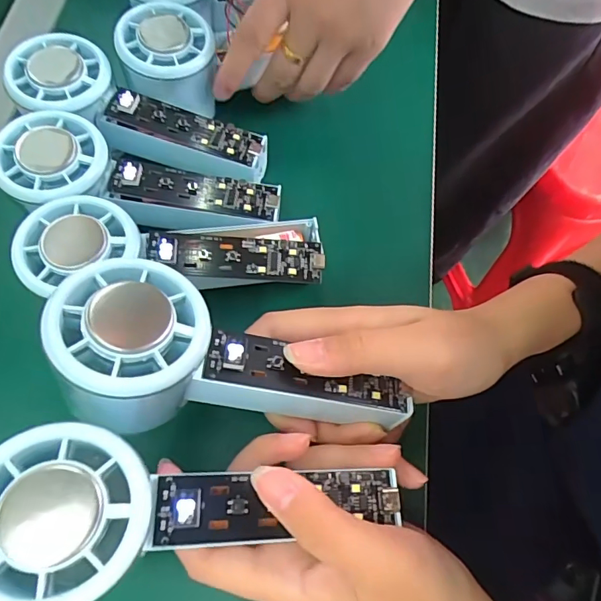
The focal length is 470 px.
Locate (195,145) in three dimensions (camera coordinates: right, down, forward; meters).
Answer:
(-0.063, -0.093, 0.287)

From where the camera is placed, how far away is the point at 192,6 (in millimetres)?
302

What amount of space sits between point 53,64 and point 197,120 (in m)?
0.083

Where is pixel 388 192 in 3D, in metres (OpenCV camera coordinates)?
(0.089, -0.108, 0.472)

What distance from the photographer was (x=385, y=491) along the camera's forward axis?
0.621 feet

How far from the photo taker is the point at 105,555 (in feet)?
0.493

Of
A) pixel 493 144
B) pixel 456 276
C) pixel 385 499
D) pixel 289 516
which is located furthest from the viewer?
pixel 456 276

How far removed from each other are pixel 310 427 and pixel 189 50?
230mm

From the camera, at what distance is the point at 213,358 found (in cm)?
19.7

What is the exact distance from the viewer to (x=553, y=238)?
689mm

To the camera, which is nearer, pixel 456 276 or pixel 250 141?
pixel 250 141

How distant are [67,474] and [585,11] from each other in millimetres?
503

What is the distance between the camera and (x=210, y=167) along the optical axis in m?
0.296

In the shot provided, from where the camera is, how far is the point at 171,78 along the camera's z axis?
281mm

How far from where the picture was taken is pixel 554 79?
0.472 meters

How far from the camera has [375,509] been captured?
0.185m

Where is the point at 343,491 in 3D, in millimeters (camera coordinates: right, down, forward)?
(17, 77, 186)

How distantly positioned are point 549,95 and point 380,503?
487 mm

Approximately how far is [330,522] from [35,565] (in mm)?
94

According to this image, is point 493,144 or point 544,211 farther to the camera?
point 544,211

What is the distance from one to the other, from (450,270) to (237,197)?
2.331ft

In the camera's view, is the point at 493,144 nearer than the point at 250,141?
No

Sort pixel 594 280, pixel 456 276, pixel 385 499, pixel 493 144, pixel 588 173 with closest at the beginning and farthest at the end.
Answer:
1. pixel 385 499
2. pixel 594 280
3. pixel 493 144
4. pixel 588 173
5. pixel 456 276
